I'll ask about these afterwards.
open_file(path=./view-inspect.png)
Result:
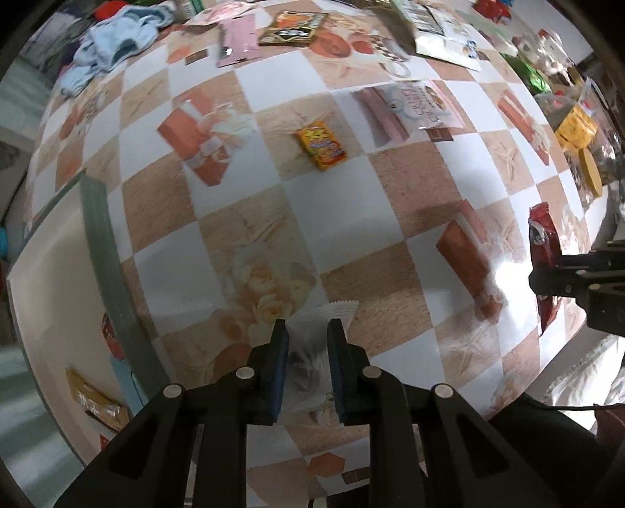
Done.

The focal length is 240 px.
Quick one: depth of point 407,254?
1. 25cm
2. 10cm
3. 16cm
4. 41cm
3

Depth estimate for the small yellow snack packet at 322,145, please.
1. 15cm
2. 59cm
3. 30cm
1

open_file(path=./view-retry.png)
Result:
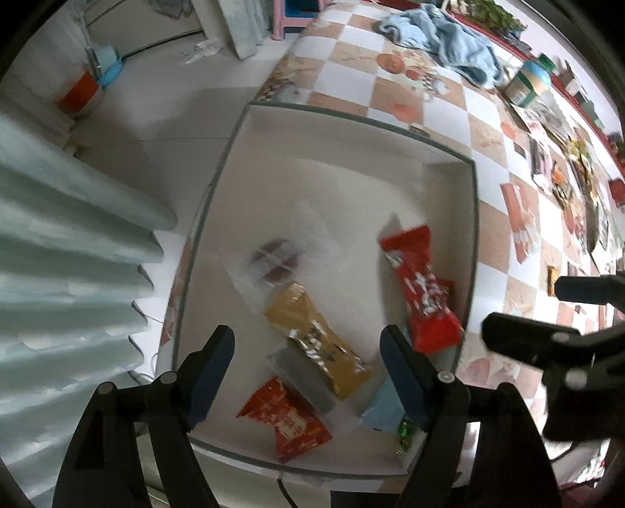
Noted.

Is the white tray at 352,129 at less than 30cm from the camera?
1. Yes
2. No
1

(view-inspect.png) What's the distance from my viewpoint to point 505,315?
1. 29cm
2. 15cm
2

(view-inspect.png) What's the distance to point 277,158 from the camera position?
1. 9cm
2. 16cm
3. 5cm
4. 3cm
2

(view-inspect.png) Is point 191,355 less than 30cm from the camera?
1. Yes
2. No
1

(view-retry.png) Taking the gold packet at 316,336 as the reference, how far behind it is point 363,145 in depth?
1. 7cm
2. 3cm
2

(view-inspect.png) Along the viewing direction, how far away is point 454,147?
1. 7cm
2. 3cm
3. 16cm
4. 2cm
3

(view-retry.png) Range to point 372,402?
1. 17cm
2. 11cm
1

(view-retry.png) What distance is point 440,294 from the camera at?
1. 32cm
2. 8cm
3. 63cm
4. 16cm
4

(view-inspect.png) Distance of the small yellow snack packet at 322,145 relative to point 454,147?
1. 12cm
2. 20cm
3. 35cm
1

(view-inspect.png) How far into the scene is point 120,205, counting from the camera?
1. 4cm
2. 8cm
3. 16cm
3

